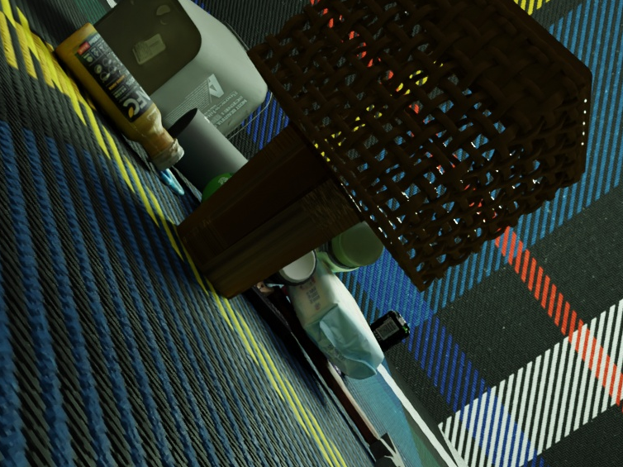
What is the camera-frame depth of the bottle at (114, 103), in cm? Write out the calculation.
Edges: (70, 35), (174, 165)
Actual span across the view ~ 19.5 cm
Apparent span = sqrt((174 - 70)**2 + (165 - 35)**2) = 166 px
Focal length ~ 760 px
Distance from the camera = focal length * actual span / apparent span = 760 * 19.5 / 166 = 89.3 cm
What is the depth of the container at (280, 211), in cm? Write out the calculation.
Edges: (192, 260), (329, 169)
Actual span across the view ~ 17.7 cm
Apparent span = sqrt((329 - 192)**2 + (260 - 169)**2) = 164 px
Distance from the camera = focal length * actual span / apparent span = 760 * 17.7 / 164 = 82.0 cm
